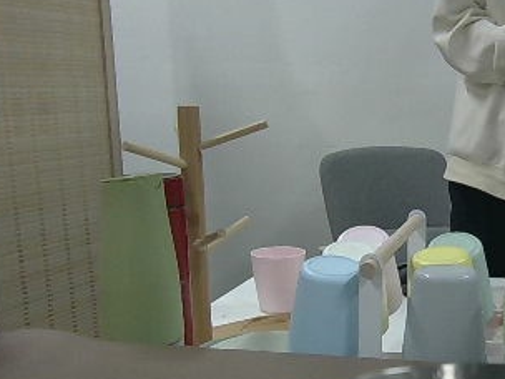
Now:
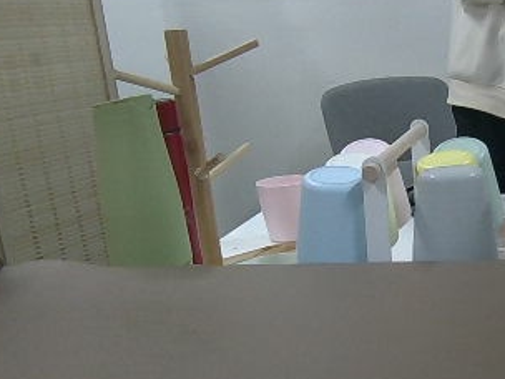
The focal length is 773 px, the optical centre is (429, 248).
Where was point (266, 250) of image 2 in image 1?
[256, 321]
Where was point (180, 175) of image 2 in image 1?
[180, 252]
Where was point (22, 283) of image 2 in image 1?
[15, 352]
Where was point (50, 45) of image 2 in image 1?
[60, 95]
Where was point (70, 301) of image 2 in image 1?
[62, 377]
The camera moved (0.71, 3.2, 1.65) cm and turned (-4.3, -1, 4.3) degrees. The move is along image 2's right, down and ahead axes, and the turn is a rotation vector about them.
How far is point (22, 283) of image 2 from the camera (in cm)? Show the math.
Match in image 1: (15, 352)
Lens distortion: small
Without the rotation = (15, 352) rotated by (4.3, 1, -4.3) degrees = (42, 322)
Disparity in y = 322 - 283 = 39 px
Pixels from centre = 322 - 248 = 74 px
Depth = (focal length · move down - pixels from centre · move ahead) / disparity = (773 · 3.2 - 74 · 1.65) / 39 = (2473.6 - 122.1) / 39 = 2351.5 / 39 = 60.3 cm
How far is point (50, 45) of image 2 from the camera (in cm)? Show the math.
Match in image 1: (60, 95)
Lens distortion: small
Without the rotation = (60, 95) rotated by (4.3, 1, -4.3) degrees = (58, 63)
Disparity in y = 63 - 45 = 18 px
Pixels from centre = 63 - 248 = -185 px
Depth = (focal length · move down - pixels from centre · move ahead) / disparity = (773 · 3.2 - (-185) · 1.65) / 18 = (2473.6 - (-305.25)) / 18 = 2778.85 / 18 = 154.4 cm
